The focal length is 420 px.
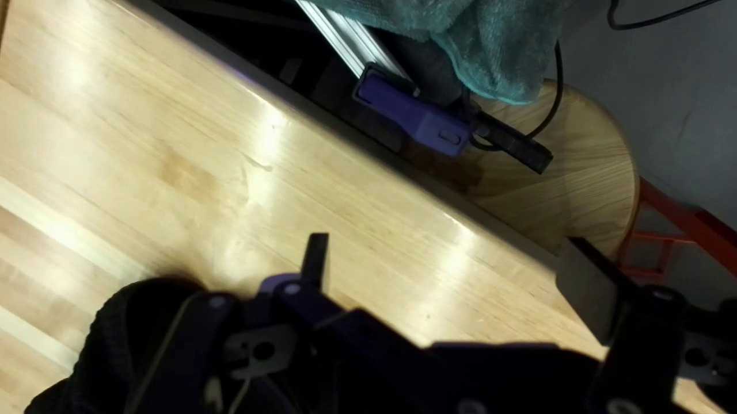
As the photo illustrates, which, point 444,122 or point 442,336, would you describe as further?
point 442,336

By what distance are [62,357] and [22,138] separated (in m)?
0.209

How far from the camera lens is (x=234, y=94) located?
28.2cm

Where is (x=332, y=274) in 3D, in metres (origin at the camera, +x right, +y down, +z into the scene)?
(-0.029, 0.049, 0.316)

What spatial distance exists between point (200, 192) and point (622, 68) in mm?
1044

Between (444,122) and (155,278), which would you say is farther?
(155,278)

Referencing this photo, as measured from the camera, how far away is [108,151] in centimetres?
31.4

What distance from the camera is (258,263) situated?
1.062 feet

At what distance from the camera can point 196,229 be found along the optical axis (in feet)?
1.062

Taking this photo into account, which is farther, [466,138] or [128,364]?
[128,364]

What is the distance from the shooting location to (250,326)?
0.361ft

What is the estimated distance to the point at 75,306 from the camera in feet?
1.225

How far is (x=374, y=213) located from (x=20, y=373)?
402 millimetres

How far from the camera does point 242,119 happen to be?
0.944 ft

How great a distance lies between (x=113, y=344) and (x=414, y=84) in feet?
0.928

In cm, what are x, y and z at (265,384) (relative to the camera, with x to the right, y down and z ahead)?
(-8.1, 13.6, 32.5)

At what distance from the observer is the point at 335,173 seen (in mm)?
289

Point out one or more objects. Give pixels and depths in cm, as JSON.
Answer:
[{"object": "purple clamp", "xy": [415, 114], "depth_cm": 24.6}]
